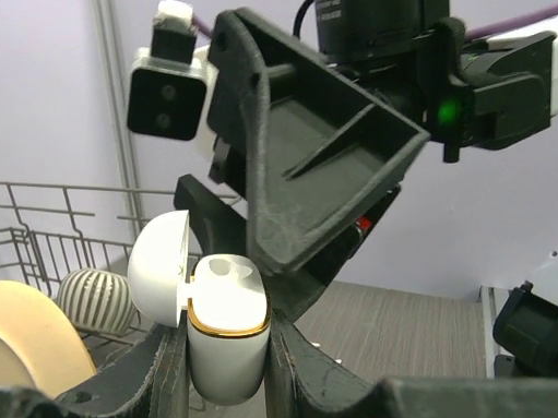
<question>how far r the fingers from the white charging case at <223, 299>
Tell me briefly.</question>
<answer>About 3.3 centimeters.</answer>
